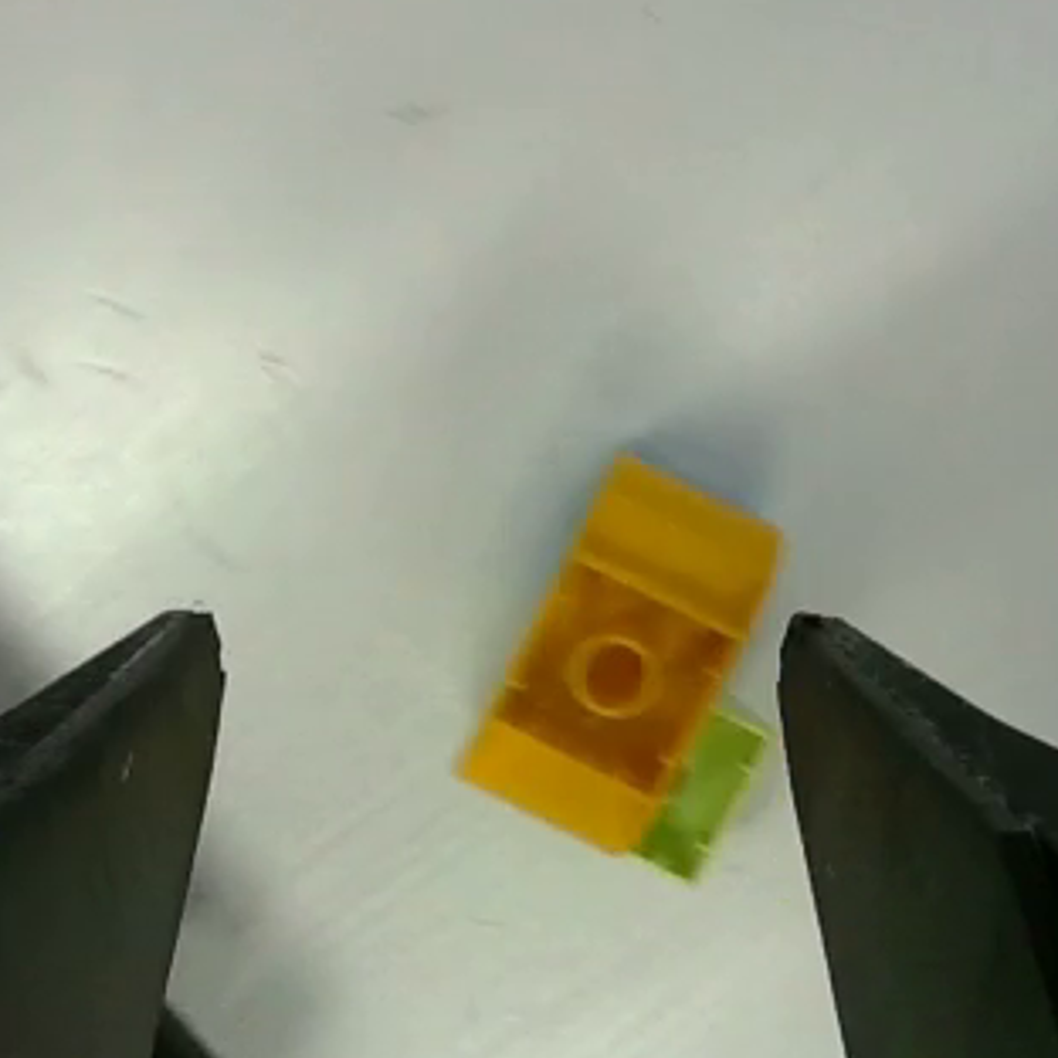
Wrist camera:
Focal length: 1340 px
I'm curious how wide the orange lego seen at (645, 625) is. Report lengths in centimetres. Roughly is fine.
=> 3 centimetres, roughly.
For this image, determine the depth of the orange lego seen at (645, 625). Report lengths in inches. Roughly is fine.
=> Around 8 inches.
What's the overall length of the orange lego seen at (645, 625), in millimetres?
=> Probably 58 millimetres.
